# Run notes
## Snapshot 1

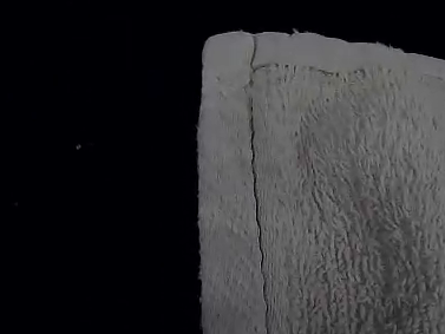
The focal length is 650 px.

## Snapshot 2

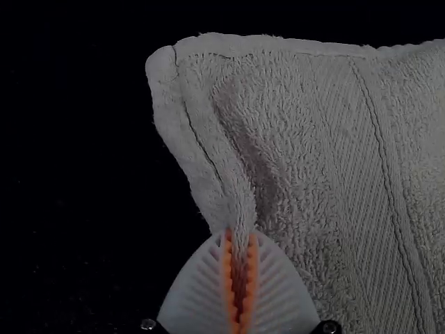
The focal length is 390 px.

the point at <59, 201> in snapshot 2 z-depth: 11.8 cm
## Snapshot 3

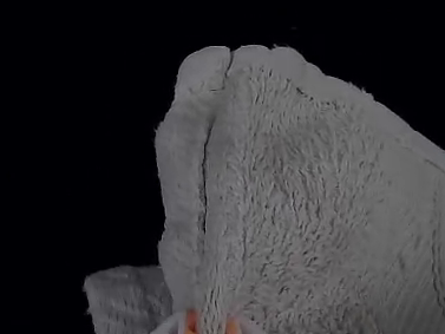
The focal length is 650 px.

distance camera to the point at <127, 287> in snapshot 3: 17.7 cm
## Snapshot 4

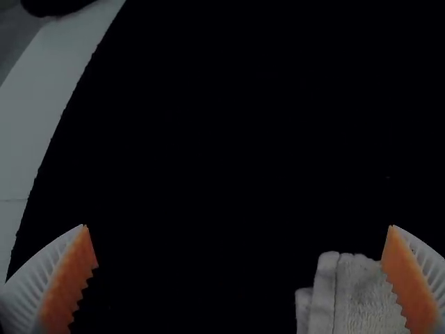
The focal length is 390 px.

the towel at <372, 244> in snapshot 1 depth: 14.2 cm
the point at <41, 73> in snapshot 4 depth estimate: 49.0 cm
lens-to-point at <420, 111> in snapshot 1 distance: 15.8 cm
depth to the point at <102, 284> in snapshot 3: 18.1 cm
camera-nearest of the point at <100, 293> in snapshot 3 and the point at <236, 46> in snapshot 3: the point at <100, 293> in snapshot 3
